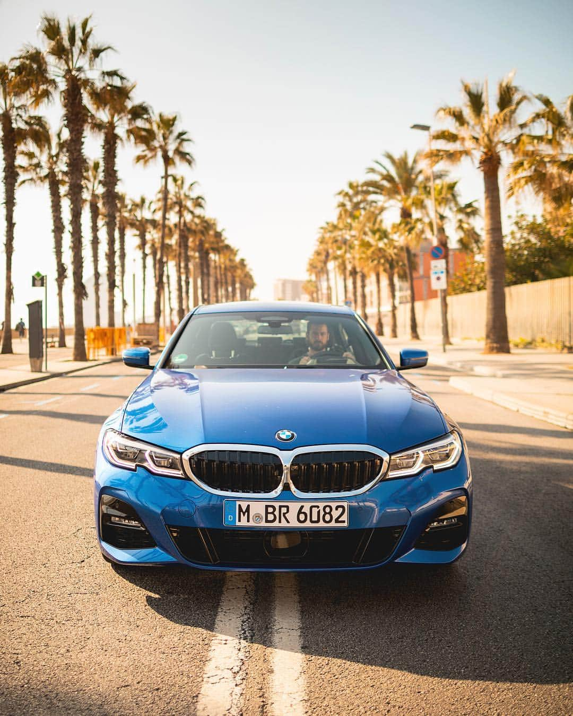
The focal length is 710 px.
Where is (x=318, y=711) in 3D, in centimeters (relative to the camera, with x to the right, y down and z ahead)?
(11, 119, 237)

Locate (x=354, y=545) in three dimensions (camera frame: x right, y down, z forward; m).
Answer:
(0.30, 0.83, 3.12)

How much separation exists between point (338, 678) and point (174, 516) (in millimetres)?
977

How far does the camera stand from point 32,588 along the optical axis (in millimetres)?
3514

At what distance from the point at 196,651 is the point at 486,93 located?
79.0 ft

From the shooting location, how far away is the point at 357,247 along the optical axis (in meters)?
53.6

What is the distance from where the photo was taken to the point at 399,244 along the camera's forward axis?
138ft

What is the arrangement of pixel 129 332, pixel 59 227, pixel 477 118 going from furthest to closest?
pixel 129 332, pixel 59 227, pixel 477 118

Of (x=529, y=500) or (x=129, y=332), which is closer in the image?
(x=529, y=500)

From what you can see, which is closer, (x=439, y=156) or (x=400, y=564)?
(x=400, y=564)

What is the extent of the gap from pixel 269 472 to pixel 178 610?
2.60 feet

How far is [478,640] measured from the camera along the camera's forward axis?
2.91 metres

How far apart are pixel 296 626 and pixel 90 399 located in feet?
34.2

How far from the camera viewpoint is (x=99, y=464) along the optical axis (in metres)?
3.42

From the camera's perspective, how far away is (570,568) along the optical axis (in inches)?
150

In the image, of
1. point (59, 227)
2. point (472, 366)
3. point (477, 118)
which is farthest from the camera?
point (59, 227)

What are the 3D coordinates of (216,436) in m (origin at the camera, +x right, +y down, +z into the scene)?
(-0.32, 0.36, 3.21)

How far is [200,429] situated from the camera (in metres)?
3.28

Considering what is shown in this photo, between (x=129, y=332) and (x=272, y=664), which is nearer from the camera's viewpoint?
(x=272, y=664)

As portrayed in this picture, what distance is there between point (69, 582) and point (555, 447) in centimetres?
574

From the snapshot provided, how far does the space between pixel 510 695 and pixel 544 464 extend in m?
4.58

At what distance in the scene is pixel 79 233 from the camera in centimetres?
2688

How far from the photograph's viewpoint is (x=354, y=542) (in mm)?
3119
